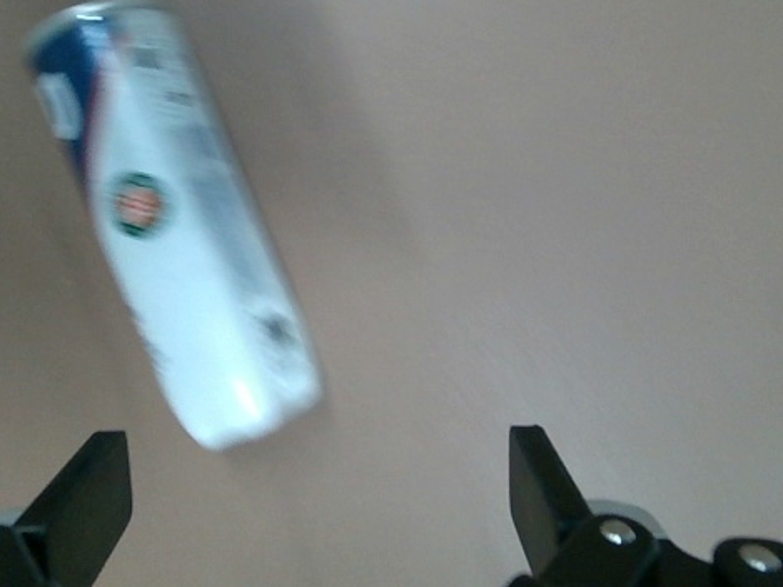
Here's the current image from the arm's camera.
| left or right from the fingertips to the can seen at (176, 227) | Left |
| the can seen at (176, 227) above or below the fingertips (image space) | Above |
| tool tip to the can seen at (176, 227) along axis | 0.118 m |
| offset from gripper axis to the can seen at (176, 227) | Left by 0.068 m, up by 0.036 m |
